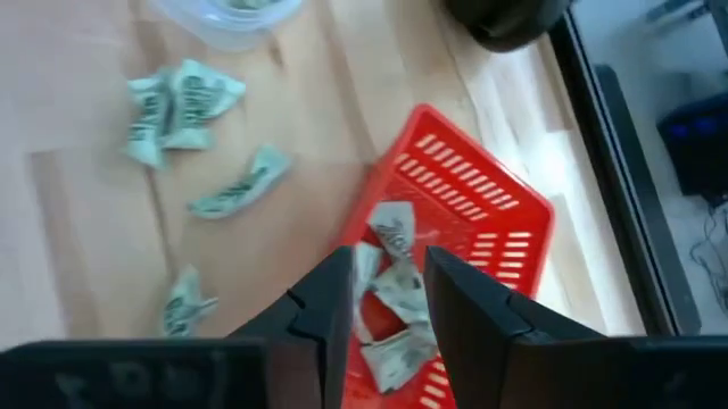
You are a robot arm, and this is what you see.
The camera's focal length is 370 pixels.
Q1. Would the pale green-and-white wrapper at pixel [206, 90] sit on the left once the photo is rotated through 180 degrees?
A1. No.

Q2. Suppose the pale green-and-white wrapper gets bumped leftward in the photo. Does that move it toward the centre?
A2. No.

